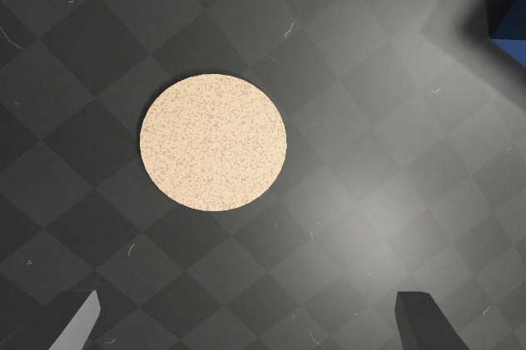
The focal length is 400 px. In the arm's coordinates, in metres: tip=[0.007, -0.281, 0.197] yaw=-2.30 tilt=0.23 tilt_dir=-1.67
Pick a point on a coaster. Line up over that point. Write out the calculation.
Coaster: pixel (213, 142)
Spot straight below the gripper: (230, 119)
Error right in the image ≈ -0.011 m
Error up in the image ≈ -0.014 m
Image right, in the arm's axes = (cos(yaw), sin(yaw)) = (cos(-2.30), sin(-2.30)) = (-0.666, -0.746)
Image up, in the arm's axes = (-sin(yaw), cos(yaw)) = (0.746, -0.666)
Move = error right * image right + error up * image up = -0.011 * (-0.666, -0.746) + (-0.014) * (0.746, -0.666) = (-0.003, 0.018) m
New position = tip + move = (0.007, -0.281) + (-0.003, 0.018) = (0.004, -0.263) m
Length of the move = sqrt((-0.003)^2 + 0.018^2) = 0.018 m
Lined up before moving (within 0.02 m)? 0.018 < 0.02, so yes
